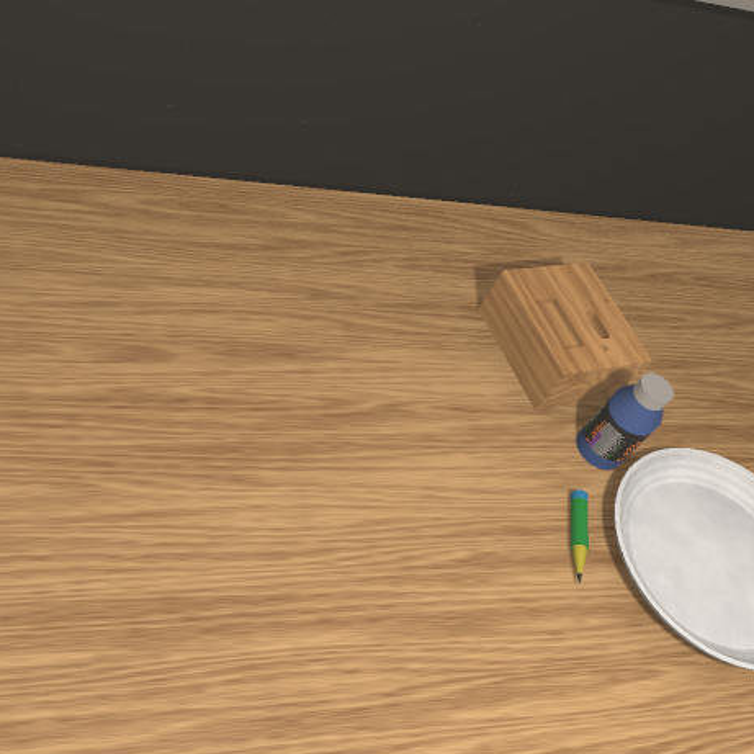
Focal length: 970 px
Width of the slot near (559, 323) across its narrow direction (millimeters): 25 mm
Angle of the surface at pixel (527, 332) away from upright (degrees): 1 deg
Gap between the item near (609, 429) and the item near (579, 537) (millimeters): 43 mm
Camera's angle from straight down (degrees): 43 deg
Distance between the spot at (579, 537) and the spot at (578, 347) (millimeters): 176 mm
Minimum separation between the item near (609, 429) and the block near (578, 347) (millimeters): 27 mm
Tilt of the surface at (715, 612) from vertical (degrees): 90 deg
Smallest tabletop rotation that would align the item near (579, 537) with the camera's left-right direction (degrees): 82 deg
